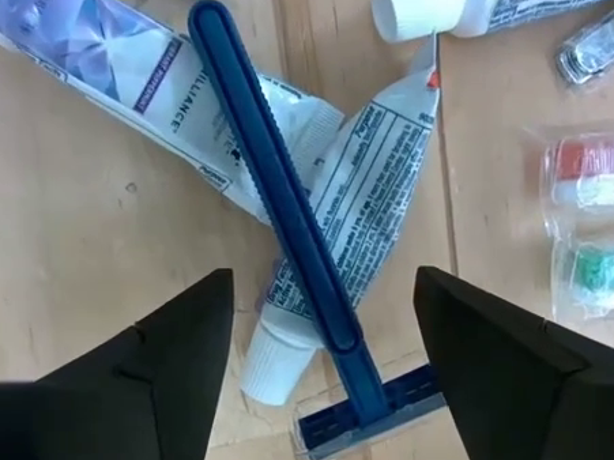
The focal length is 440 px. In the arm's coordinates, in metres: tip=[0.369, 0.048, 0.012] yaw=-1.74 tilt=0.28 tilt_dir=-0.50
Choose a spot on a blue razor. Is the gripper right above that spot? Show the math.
Blue razor: pixel (282, 207)
Going straight down, the gripper lands at: (333, 295)
Gap right in the picture ≈ -0.013 m
Gap up in the picture ≈ 0.022 m
Picture right, in the arm's axes = (cos(yaw), sin(yaw)) = (cos(-1.74), sin(-1.74)) = (-0.168, -0.986)
Picture up, in the arm's axes = (-sin(yaw), cos(yaw)) = (0.986, -0.168)
Move = gap right × picture right + gap up × picture up = -0.013 × (-0.168, -0.986) + 0.022 × (0.986, -0.168) = (0.024, 0.009) m
New position = tip + move = (0.369, 0.048) + (0.024, 0.009) = (0.393, 0.057) m
Length of the move = √(0.024² + 0.009²) = 0.026 m
Lined up (within 0.02 m)? 0.026 ≥ 0.02, so no
